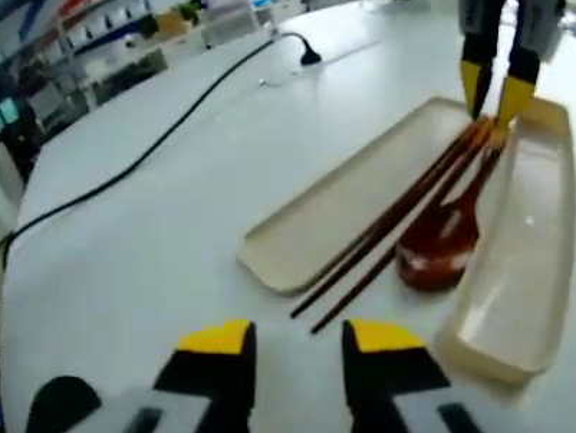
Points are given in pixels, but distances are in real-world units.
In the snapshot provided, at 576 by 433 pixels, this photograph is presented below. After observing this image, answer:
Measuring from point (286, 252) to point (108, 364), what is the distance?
132 mm

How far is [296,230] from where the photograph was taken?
186mm

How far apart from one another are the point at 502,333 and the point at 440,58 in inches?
15.81

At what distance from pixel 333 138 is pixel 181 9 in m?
3.03

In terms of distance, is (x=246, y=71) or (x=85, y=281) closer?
(x=85, y=281)

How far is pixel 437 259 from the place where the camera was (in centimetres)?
12.5

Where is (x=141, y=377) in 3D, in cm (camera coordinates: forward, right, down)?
(13.3, -8.0, 8.9)

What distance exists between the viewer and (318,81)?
0.37m

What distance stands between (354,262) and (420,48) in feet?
1.42

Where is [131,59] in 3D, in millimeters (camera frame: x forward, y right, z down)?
(2180, -1442, -1368)

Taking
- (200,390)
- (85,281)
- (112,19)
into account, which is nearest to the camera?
(200,390)

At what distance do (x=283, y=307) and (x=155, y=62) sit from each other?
3.03m

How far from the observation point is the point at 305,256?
0.17 m

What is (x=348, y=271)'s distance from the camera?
0.16 m

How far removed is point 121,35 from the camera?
3.33 metres

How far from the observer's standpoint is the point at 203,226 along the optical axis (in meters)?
0.21

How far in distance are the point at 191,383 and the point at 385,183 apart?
171mm

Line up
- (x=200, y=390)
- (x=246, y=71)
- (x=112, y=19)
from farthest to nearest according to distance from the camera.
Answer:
(x=112, y=19) > (x=246, y=71) > (x=200, y=390)

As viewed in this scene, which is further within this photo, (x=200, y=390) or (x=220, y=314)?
(x=220, y=314)

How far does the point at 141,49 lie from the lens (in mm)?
2171

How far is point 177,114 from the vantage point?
0.42m

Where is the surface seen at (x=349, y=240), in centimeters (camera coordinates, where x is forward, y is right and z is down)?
(17.0, 3.5, 1.4)

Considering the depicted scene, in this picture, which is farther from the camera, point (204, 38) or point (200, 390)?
point (204, 38)
